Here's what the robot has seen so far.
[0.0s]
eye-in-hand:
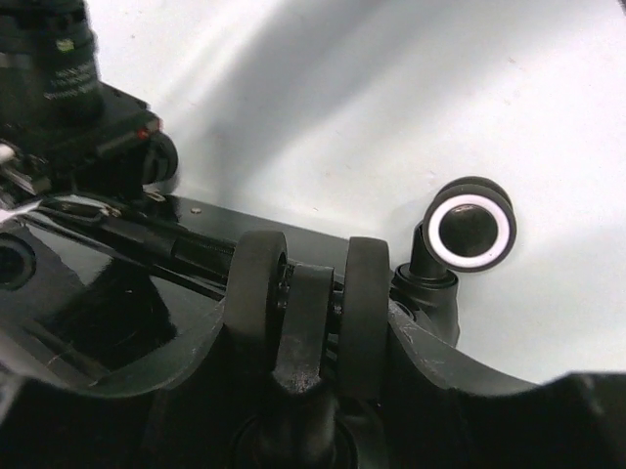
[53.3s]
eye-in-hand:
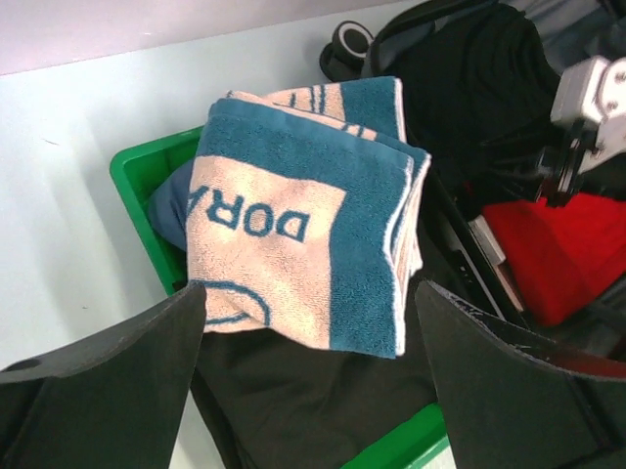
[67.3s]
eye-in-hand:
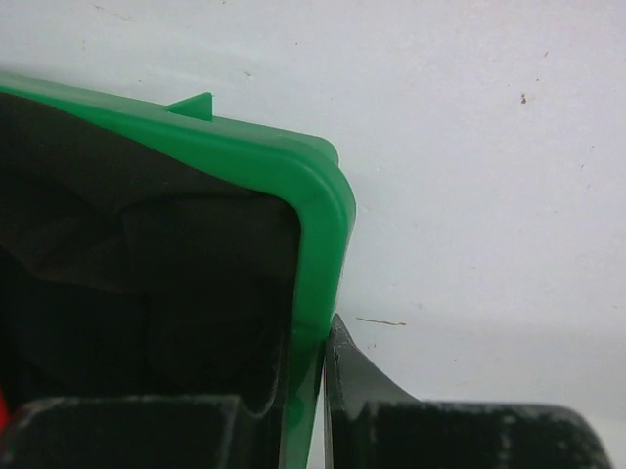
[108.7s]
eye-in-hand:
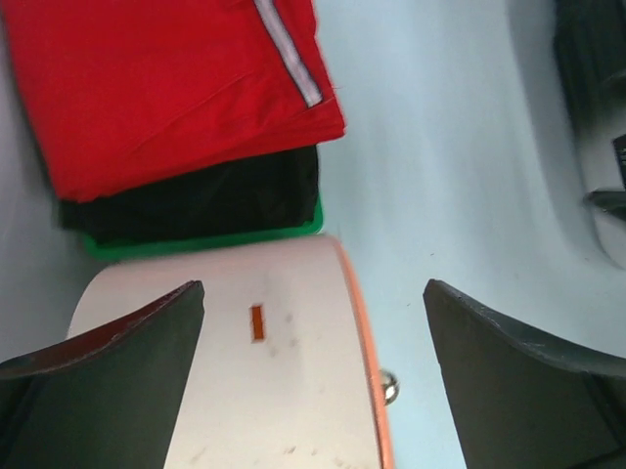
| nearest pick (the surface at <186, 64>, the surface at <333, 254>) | surface at <333, 254> |
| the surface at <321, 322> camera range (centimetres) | 23.0 |
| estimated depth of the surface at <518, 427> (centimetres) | 8.0 |
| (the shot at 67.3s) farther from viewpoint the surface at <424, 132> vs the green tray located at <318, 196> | surface at <424, 132> |
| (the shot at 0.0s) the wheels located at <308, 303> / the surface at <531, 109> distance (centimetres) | 20.9 |
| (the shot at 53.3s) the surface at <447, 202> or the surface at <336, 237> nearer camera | surface at <336, 237> |
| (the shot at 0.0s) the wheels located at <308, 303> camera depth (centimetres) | 11.0 |
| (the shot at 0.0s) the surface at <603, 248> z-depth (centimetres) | 23.4 |
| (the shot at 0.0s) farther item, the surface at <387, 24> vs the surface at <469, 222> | surface at <387, 24> |
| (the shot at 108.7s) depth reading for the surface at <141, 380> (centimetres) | 9.9 |
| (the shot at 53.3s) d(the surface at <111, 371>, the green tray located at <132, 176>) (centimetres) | 29.7 |
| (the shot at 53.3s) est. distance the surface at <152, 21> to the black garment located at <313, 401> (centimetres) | 38.3 |
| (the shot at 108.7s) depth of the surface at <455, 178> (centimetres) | 51.6 |
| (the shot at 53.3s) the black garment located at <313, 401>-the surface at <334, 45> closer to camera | black garment located at <313, 401> |
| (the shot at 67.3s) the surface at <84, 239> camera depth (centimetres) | 11.4 |
